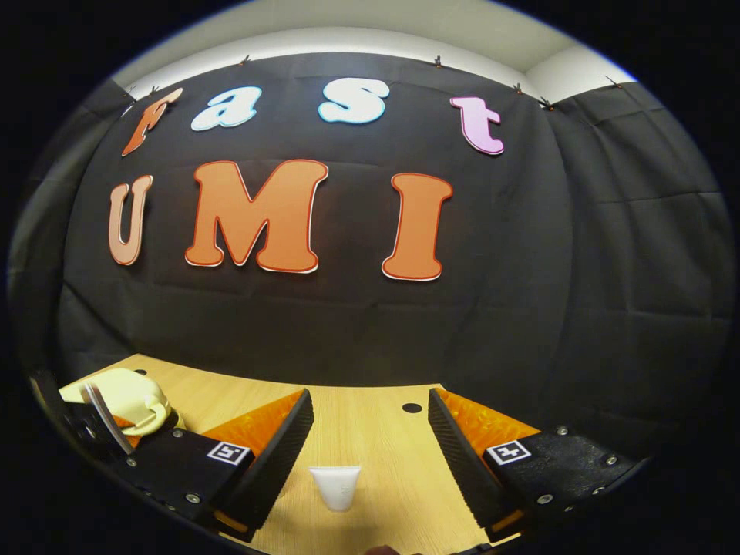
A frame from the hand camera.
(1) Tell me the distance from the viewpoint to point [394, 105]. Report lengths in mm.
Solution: Maybe 511 mm.
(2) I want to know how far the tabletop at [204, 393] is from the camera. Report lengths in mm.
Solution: I'd estimate 468 mm.
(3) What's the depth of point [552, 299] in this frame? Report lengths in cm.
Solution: It's 61.1 cm away.
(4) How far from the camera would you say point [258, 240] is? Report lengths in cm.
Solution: 51.2 cm, roughly.
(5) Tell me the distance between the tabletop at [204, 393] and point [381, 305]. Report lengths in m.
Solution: 0.541 m or so.
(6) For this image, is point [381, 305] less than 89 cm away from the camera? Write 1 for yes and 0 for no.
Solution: 1
